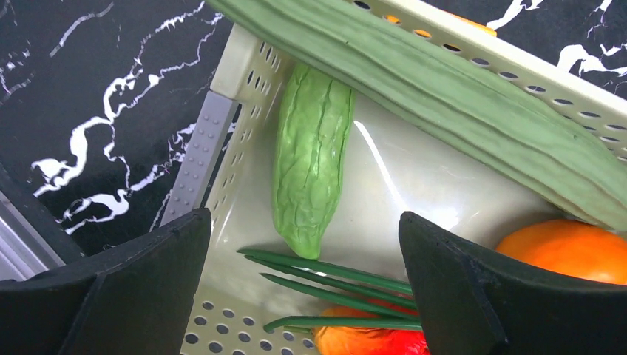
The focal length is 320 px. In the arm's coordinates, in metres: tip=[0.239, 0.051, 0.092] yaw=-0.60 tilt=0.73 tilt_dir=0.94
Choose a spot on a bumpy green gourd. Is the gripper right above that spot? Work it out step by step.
Bumpy green gourd: pixel (310, 170)
Going straight down, the gripper lands at: (301, 202)
Error right in the image ≈ 0.005 m
Error up in the image ≈ 0.019 m
Image right, in the arm's axes = (cos(yaw), sin(yaw)) = (cos(-0.60), sin(-0.60)) = (0.825, -0.565)
Image up, in the arm's axes = (-sin(yaw), cos(yaw)) = (0.565, 0.825)
Move = error right · image right + error up · image up = 0.005 · (0.825, -0.565) + 0.019 · (0.565, 0.825) = (0.015, 0.013) m
Goal = tip + move = (0.239, 0.051) + (0.015, 0.013) = (0.254, 0.064) m
Length of the move = √(0.015² + 0.013²) = 0.01985 m
Lined up (within 0.02 m)? 0.01985 < 0.02, so yes
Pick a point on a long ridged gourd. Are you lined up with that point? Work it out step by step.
Long ridged gourd: pixel (458, 111)
Going straight down, the gripper lands at: (301, 202)
Error right in the image ≈ 0.065 m
Error up in the image ≈ 0.048 m
Image right, in the arm's axes = (cos(yaw), sin(yaw)) = (cos(-0.60), sin(-0.60)) = (0.825, -0.565)
Image up, in the arm's axes = (-sin(yaw), cos(yaw)) = (0.565, 0.825)
Move = error right · image right + error up · image up = 0.065 · (0.825, -0.565) + 0.048 · (0.565, 0.825) = (0.081, 0.003) m
Goal = tip + move = (0.239, 0.051) + (0.081, 0.003) = (0.320, 0.054) m
Length of the move = √(0.081² + 0.003²) = 0.081 m
Lined up (within 0.02 m)? 0.081 ≥ 0.02, so no
